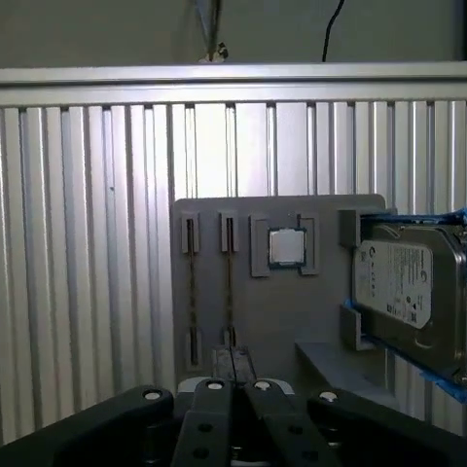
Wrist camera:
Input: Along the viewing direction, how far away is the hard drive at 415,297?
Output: 27.1 cm
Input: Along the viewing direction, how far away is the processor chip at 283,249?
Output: 35.9 cm
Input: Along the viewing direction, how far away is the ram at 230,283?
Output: 36.6 cm
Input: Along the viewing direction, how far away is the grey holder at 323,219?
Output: 37.0 cm
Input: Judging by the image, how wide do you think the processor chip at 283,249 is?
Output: 3.4 cm
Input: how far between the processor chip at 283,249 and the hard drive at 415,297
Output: 12.0 cm
